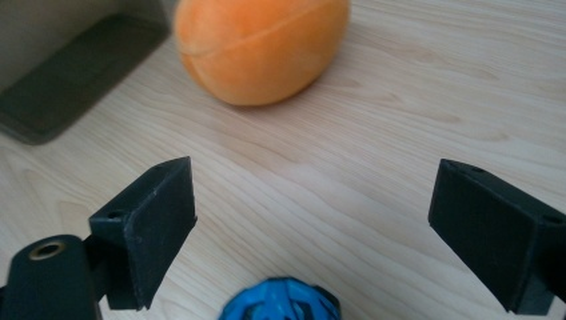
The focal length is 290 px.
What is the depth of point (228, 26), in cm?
17.7
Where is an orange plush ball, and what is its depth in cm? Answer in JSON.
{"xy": [260, 46], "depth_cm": 18.2}
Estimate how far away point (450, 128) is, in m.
0.219
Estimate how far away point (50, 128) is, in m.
0.277
